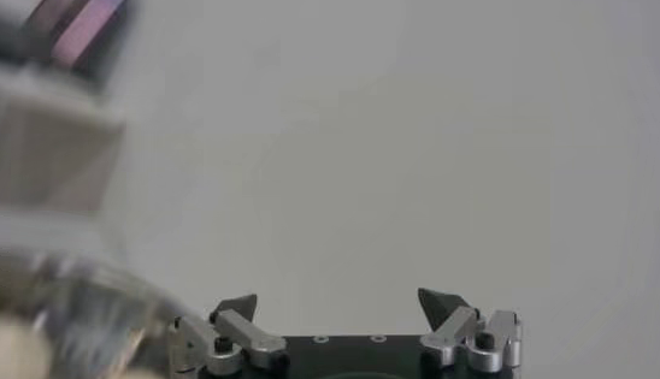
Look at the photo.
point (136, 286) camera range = 393 mm
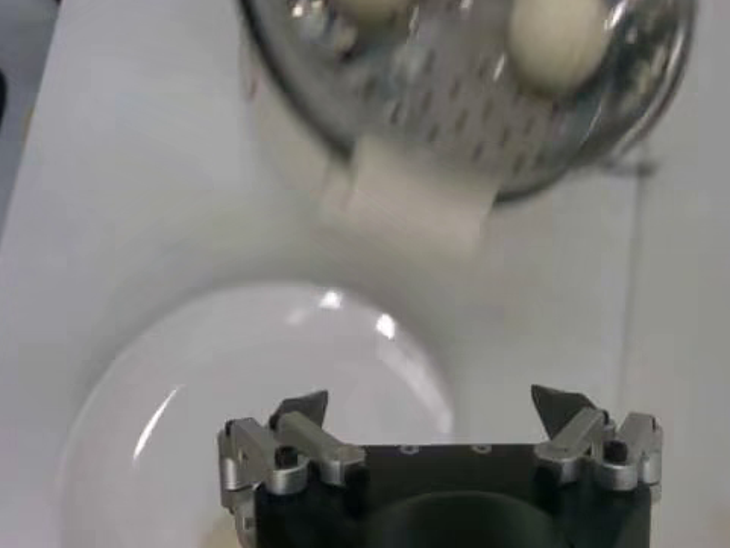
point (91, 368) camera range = 407 mm
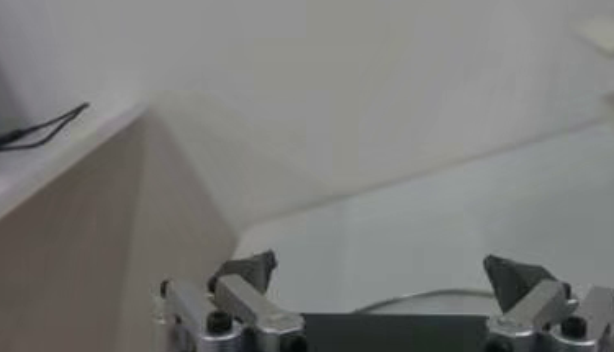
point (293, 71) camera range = 668 mm
